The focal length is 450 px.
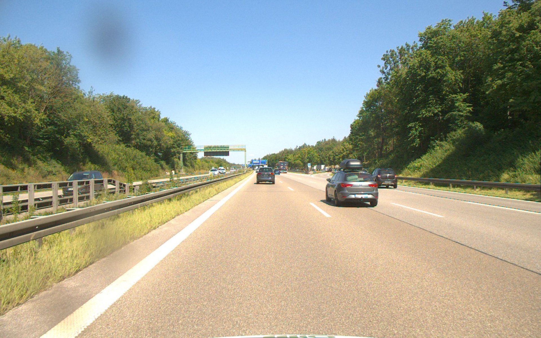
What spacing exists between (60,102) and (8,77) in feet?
43.7

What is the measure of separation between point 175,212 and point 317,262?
7.58 metres

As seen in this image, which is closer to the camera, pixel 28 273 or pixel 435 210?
pixel 28 273

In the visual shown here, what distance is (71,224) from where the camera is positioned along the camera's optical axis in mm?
7869

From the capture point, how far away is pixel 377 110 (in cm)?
7747

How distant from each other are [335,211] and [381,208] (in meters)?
2.08

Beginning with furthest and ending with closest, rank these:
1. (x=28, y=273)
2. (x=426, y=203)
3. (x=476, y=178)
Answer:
1. (x=476, y=178)
2. (x=426, y=203)
3. (x=28, y=273)

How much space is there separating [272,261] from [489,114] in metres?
54.8

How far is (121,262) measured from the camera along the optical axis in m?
7.21

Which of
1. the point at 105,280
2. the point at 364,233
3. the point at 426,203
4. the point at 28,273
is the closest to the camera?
the point at 28,273

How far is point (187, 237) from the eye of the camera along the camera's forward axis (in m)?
9.83

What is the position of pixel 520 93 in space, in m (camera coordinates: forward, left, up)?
(34.09, -18.39, 5.19)

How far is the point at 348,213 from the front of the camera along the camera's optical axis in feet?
50.6

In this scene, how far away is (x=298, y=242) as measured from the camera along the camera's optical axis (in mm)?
9227

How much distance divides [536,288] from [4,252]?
706 centimetres

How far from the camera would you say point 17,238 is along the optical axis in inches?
240

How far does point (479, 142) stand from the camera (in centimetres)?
4290

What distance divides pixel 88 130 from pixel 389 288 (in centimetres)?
6676

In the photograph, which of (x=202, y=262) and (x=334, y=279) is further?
(x=202, y=262)

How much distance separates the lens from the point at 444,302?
17.3ft

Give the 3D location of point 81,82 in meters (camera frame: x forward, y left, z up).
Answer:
(67.07, 28.54, 11.73)

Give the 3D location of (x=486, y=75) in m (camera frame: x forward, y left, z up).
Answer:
(37.33, -17.34, 7.08)
